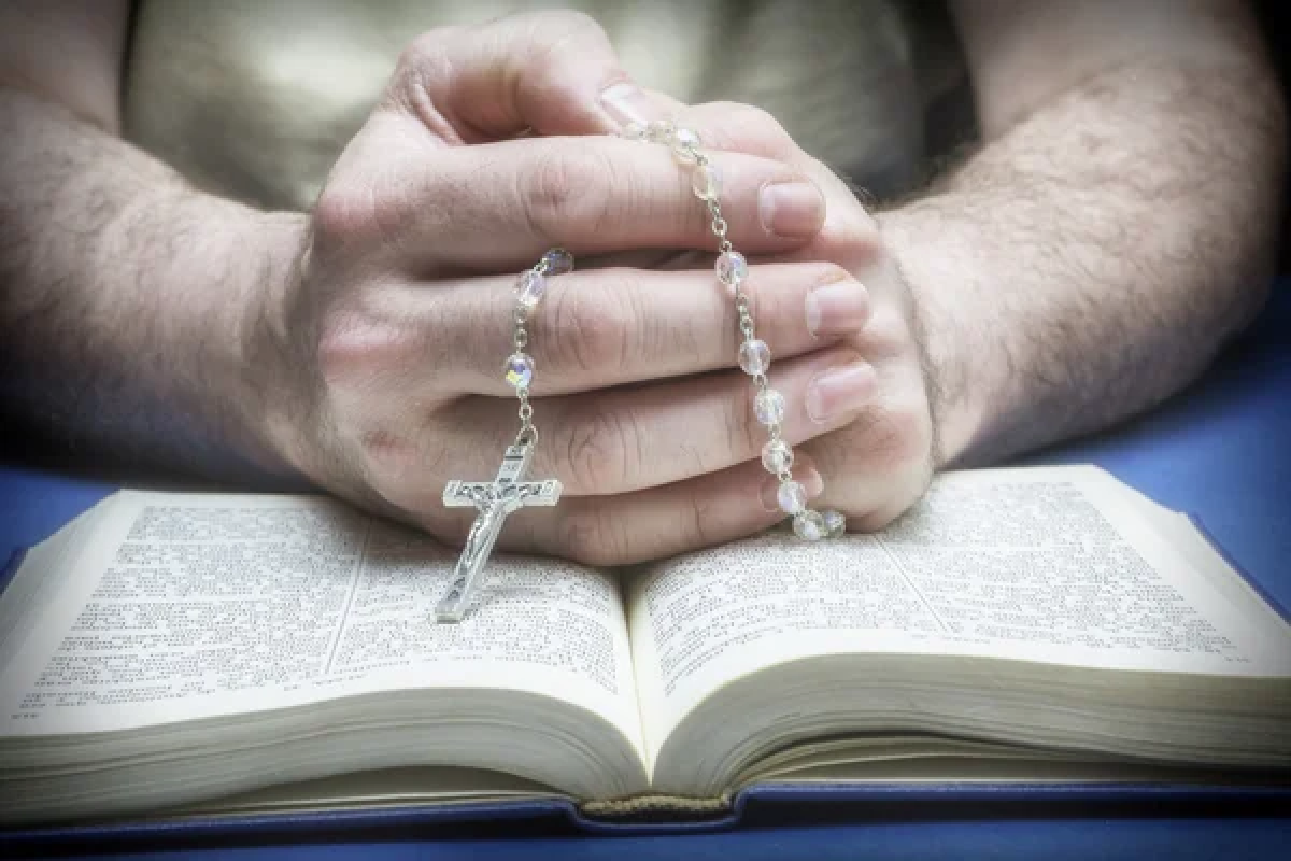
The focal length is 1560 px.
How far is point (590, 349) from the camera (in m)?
0.298
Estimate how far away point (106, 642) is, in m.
0.285
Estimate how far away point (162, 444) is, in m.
0.396
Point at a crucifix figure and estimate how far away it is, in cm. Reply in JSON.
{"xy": [489, 521], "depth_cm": 30.5}
